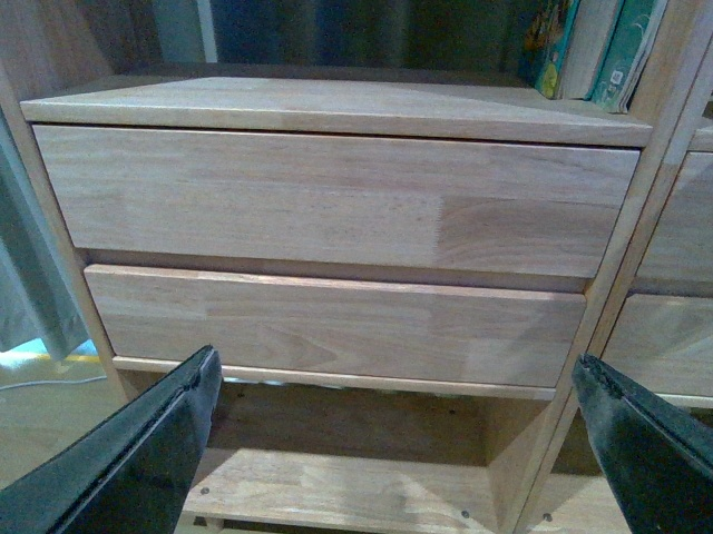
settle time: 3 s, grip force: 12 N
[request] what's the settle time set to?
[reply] The settle time is set to 3 s.
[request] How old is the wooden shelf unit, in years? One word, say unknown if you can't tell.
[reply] Unknown
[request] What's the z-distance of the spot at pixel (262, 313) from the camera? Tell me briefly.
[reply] Roughly 50.7 cm.
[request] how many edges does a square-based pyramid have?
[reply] Eight edges
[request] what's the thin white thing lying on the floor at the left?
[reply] It looks like a white cable.
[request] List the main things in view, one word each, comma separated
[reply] Drawers, shelf, books, curtain, cable, floor, gripper
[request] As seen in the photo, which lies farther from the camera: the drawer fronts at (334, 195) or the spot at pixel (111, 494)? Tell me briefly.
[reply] The drawer fronts at (334, 195) is deeper.
